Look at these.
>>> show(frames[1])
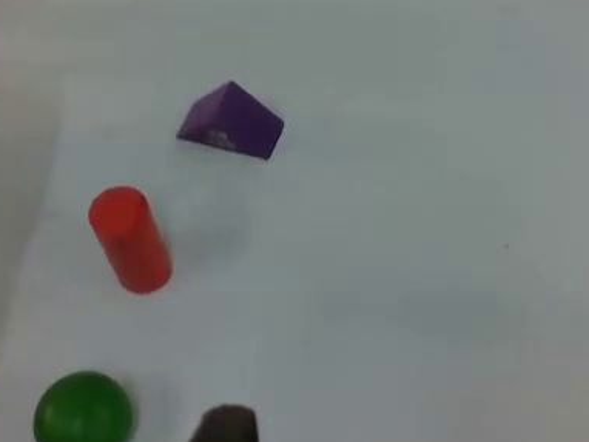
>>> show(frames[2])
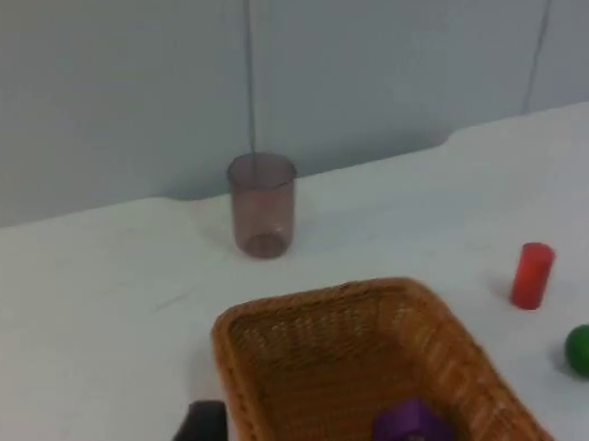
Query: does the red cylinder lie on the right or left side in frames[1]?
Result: Left
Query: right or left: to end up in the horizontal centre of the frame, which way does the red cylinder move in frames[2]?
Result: Left
